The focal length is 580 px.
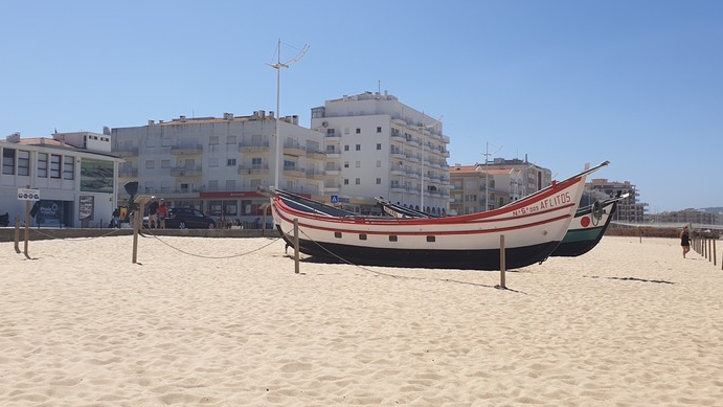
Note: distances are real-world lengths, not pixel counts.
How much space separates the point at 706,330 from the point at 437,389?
5.77 meters

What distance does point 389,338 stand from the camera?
25.5 ft

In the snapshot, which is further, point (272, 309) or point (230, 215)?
point (230, 215)

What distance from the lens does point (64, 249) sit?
2260cm

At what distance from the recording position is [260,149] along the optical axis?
6250 cm

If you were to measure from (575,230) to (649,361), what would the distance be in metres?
18.4

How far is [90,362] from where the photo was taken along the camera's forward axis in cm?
626

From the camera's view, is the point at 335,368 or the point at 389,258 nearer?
the point at 335,368

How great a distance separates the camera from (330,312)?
31.6 ft

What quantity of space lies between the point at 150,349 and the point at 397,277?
366 inches

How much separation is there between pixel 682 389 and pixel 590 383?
0.91 m

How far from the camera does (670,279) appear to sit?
58.0ft

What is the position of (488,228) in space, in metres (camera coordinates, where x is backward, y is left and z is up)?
(-18.14, -3.98, -0.79)

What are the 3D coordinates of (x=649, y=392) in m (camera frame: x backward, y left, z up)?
(-5.64, -2.84, -1.87)

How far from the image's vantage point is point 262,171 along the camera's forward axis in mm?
61957

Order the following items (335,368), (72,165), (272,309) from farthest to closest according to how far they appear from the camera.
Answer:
(72,165)
(272,309)
(335,368)

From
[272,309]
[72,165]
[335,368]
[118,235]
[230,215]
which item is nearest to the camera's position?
[335,368]

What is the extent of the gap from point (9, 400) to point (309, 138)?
65717 millimetres

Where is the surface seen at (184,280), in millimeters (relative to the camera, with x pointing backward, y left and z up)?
(-13729, 4036, -1773)

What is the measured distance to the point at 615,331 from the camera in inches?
342

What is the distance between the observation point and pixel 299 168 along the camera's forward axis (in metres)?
67.1

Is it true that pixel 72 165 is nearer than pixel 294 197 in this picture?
No

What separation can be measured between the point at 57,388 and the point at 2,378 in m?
0.64
